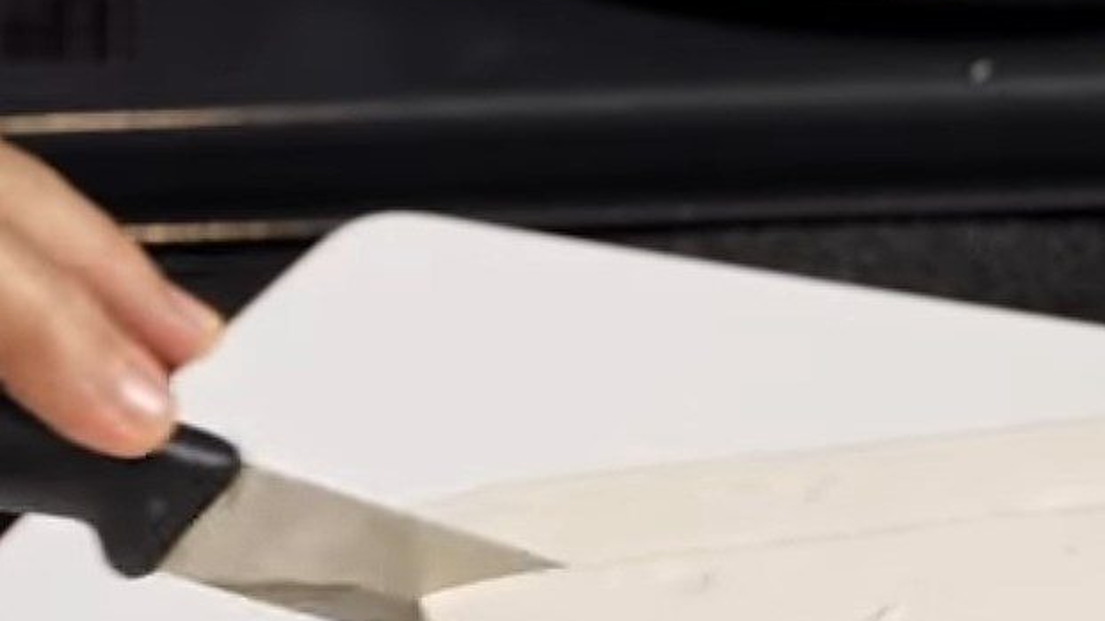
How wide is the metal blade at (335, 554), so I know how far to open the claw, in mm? 18 millimeters
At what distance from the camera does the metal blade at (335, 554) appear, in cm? 74.3 centimeters
